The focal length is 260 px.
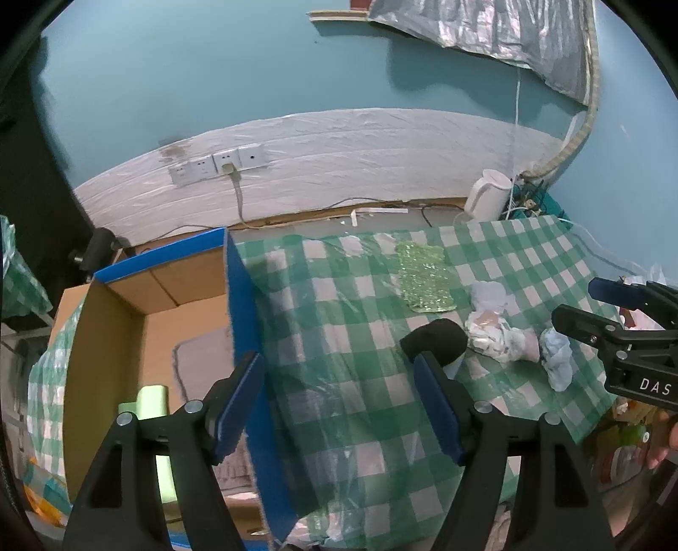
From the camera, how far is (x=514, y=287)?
1.163 ft

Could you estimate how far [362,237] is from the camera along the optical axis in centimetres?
37.5

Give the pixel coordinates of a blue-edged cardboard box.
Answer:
(237,305)

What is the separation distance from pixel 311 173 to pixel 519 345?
2.582ft

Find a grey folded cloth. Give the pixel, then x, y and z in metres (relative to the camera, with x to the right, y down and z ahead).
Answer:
(204, 360), at (-0.153, 0.086, 0.262)

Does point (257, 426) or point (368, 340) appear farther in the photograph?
point (368, 340)

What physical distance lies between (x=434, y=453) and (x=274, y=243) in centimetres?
34.8

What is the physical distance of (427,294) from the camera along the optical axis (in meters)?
0.333

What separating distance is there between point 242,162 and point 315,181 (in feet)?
0.851

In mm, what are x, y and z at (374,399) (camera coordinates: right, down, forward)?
(40, 121, 256)

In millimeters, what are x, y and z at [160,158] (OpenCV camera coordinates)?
(-584, -421, 636)

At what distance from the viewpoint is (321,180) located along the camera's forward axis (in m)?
0.851

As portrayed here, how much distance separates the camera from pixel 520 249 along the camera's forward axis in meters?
0.391

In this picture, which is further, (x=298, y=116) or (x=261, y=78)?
(x=298, y=116)

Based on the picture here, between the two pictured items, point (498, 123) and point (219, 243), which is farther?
point (498, 123)

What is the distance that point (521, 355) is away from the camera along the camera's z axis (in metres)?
0.260

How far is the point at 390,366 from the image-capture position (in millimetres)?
281

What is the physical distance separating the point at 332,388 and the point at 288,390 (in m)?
0.048

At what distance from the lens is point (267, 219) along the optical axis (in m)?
0.945
